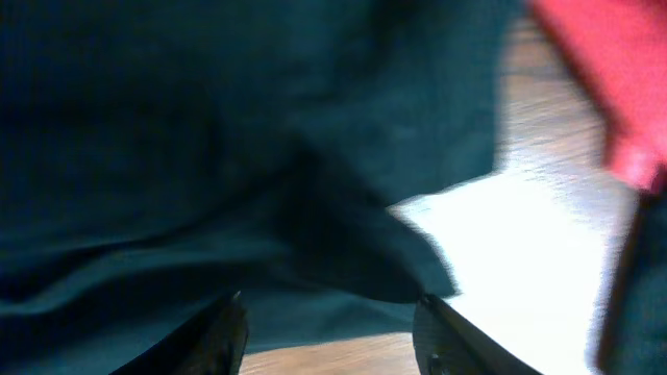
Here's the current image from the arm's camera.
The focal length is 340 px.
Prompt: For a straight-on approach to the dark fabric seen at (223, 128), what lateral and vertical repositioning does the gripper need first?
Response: 3.9 cm left and 3.9 cm up

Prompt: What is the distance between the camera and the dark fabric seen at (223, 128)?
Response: Approximately 12.2 cm

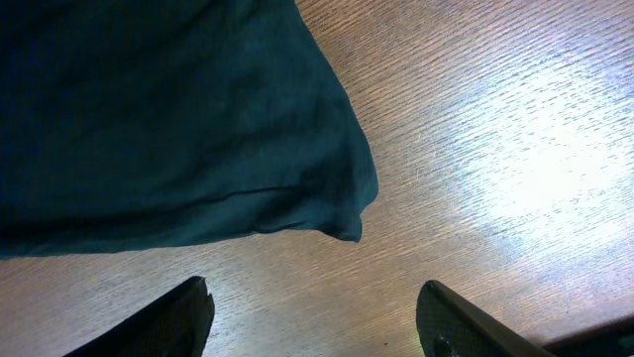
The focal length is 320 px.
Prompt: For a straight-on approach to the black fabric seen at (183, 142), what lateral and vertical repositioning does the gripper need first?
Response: 7.3 cm left and 1.5 cm up

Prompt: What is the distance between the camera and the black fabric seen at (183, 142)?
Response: Approximately 17.8 cm

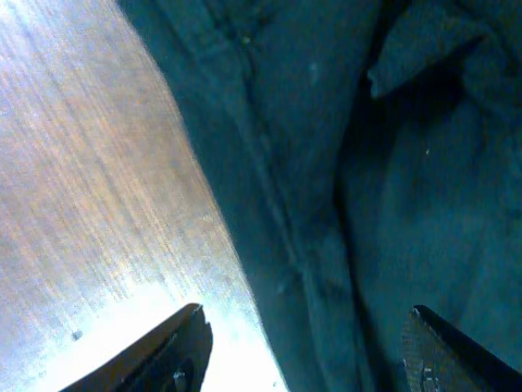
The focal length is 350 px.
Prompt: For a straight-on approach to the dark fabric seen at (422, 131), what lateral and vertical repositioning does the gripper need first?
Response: 3.8 cm right and 4.2 cm up

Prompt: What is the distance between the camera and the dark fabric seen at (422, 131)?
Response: Approximately 11.5 cm

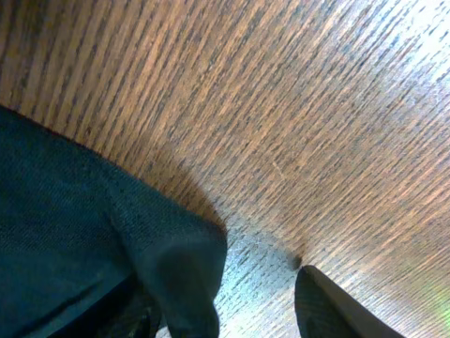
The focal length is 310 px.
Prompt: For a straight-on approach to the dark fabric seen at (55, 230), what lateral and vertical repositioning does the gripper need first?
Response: 4.7 cm left and 2.1 cm up

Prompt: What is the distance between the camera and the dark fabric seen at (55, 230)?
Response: Approximately 8.2 cm

